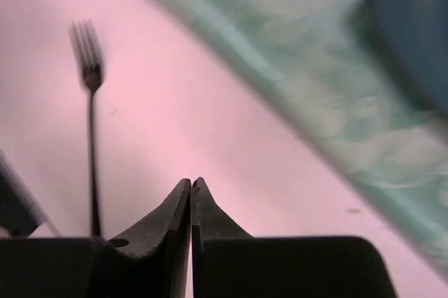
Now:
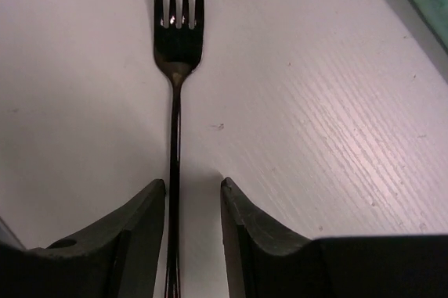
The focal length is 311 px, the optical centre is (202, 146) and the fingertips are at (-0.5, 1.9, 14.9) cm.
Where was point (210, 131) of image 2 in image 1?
[109, 115]
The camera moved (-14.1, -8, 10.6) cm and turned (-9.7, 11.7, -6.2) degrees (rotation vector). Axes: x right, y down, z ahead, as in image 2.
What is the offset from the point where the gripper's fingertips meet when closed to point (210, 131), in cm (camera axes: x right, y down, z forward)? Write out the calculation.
Match in image 1: (109, 115)
Lens distortion: small
With the camera's turn undone = (109, 115) rotated by (9.7, -11.7, 6.2) degrees = (37, 40)
Disparity in x = 37 − 210 = -173 px
Pixels from centre = 37 − 202 = -165 px
Depth = (focal length × move right − pixels from centre × move ahead) / disparity = (311 × (-14.1) − (-165) × 10.6) / (-173) = (-4385.1 − (-1749)) / (-173) = -2636.1 / (-173) = 15.2 cm
Right of the camera = (x − centre x) × depth / focal length = (210 − 202) × 15.2 / 311 = 0.4 cm
Down from the camera = (y − centre y) × depth / focal length = (131 − 146) × 15.2 / 311 = -0.7 cm
From the fingertips = (right, down, depth) − fingertips = (0.4, -0.7, 15.2) − (-0.5, 1.9, 14.9) = (0.9, -2.6, 0.3) cm
Between the fingers? no
